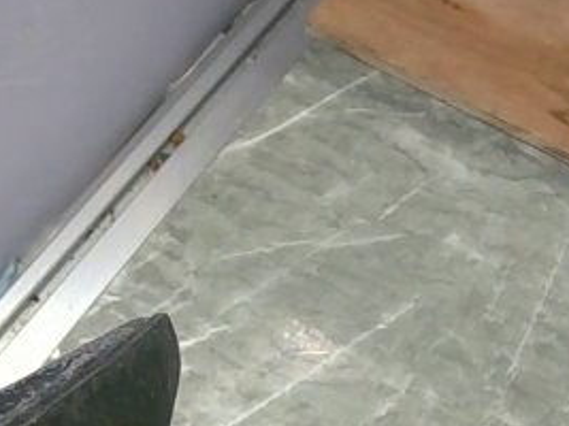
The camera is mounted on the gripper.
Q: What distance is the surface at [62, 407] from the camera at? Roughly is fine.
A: About 11 cm.
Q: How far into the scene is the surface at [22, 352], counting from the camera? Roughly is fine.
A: About 46 cm.
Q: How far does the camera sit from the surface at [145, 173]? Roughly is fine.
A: About 52 cm.
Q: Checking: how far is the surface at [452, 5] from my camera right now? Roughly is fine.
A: About 55 cm.
